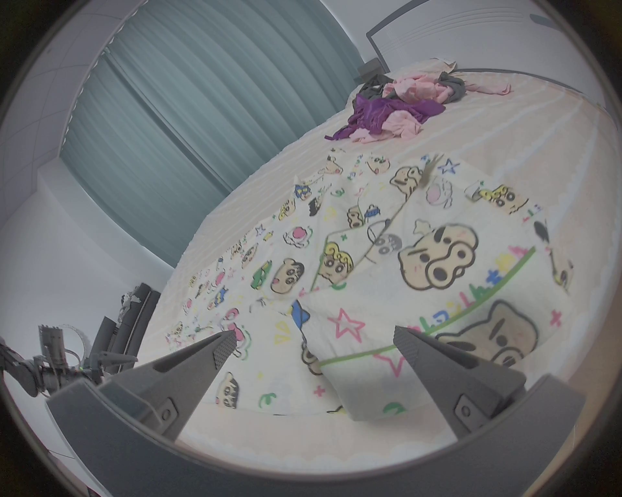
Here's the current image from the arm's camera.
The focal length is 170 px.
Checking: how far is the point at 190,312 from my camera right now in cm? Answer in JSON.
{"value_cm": 33}
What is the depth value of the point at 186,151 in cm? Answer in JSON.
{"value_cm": 121}
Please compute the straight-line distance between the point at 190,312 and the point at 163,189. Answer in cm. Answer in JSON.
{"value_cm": 181}
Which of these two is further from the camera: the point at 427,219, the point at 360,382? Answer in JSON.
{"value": "point at 427,219"}
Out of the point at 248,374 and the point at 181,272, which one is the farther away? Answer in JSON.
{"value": "point at 181,272"}
